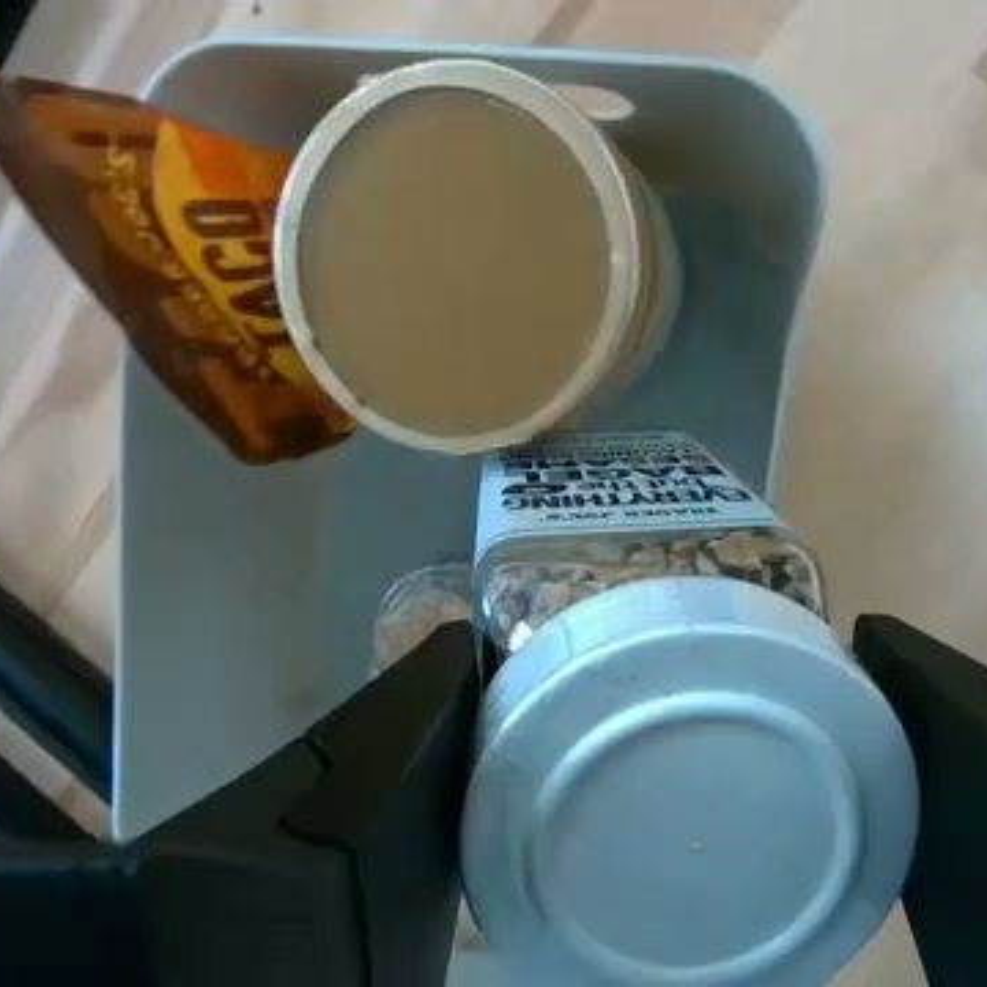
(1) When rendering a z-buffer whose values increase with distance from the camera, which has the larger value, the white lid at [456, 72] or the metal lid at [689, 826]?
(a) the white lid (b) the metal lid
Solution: (a) the white lid
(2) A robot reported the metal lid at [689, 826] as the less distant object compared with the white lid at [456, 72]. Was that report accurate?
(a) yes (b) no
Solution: (a) yes
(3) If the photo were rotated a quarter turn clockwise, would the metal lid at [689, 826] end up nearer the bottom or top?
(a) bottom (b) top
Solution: (a) bottom
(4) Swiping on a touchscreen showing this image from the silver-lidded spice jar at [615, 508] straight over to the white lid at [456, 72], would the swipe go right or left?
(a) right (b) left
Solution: (b) left
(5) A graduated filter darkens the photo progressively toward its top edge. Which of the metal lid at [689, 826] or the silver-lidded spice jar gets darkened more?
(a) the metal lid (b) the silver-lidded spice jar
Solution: (b) the silver-lidded spice jar
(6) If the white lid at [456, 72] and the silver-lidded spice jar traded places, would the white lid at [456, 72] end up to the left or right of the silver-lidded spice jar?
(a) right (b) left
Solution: (a) right
